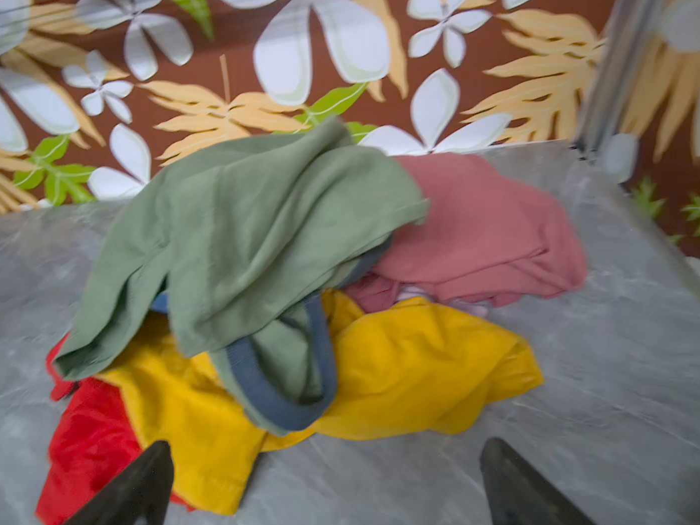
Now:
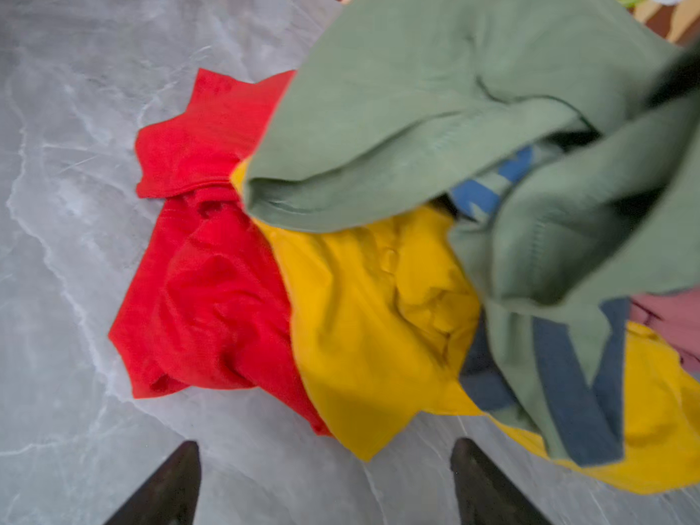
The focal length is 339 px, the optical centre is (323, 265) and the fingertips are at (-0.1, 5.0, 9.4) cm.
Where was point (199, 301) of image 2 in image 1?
[75, 452]
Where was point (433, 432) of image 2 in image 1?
[292, 465]
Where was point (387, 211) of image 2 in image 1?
[131, 335]
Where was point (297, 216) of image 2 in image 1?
[102, 364]
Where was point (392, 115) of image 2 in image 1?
[117, 283]
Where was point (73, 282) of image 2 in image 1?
[13, 487]
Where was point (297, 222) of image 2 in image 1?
[99, 368]
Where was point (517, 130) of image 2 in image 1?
[167, 258]
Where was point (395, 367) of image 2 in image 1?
[219, 428]
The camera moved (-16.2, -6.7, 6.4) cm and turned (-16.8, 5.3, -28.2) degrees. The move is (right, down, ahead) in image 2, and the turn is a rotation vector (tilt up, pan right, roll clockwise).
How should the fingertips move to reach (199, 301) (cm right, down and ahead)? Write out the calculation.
Same point in image 1: (75, 452)
Lens distortion: small
Without the rotation = (75, 452) rotated by (16.8, -5.3, 28.2) degrees = (3, 208)
Parallax in x = 3 - 199 = -196 px
Pixels from centre = 3 - 323 = -320 px
Depth = (focal length · move right - pixels from centre · move ahead) / parallax = (339 · (-16.2) - (-320) · 6.4) / (-196) = (-5491.8 - (-2048)) / (-196) = -3443.8 / (-196) = 17.6 cm
Right of the camera = (x - centre x) · depth / focal length = (199 - 323) · 17.6 / 339 = -6.4 cm
Down from the camera = (y - centre y) · depth / focal length = (301 - 265) · 17.6 / 339 = 1.9 cm
Offset = (right, down, depth) - fingertips = (-6.4, 1.9, 17.6) - (-0.1, 5.0, 9.4) = (-6.3, -3.1, 8.2) cm
Would closing now pinch that exact spot? no
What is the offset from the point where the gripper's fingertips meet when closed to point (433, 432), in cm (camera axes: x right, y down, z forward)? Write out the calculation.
Same point in image 1: (292, 465)
Lens distortion: small
Without the rotation = (292, 465) rotated by (16.8, -5.3, 28.2) degrees = (205, 313)
Parallax in x = 205 - 433 = -228 px
Pixels from centre = 205 - 323 = -118 px
Depth = (focal length · move right - pixels from centre · move ahead) / parallax = (339 · (-16.2) - (-118) · 6.4) / (-228) = (-5491.8 - (-755.2)) / (-228) = -4736.6 / (-228) = 20.8 cm
Right of the camera ≈ 6.7 cm
Down from the camera ≈ 9.6 cm
Offset = (right, down, depth) - fingertips = (6.7, 9.6, 20.8) - (-0.1, 5.0, 9.4) = (6.8, 4.6, 11.4) cm
Would closing now pinch that exact spot? no
